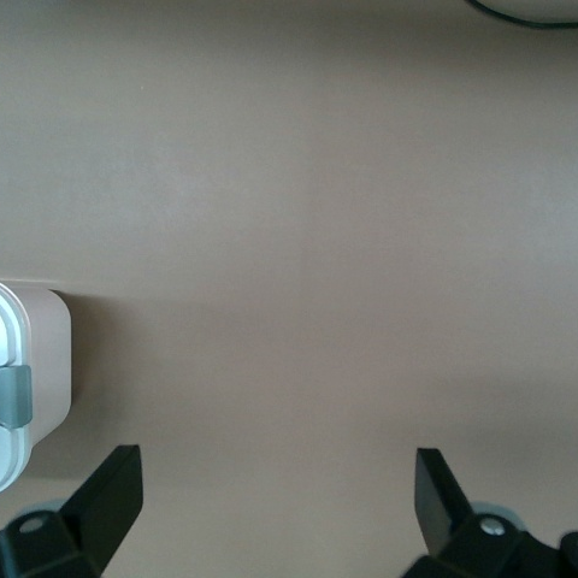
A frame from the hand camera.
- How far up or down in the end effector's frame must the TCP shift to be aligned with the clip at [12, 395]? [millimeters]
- It's 85 mm down in the gripper's frame.
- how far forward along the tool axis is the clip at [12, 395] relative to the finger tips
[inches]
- Roughly 12.2 in ahead of the tips.
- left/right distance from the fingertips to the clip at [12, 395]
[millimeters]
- About 300 mm to the left, I think.
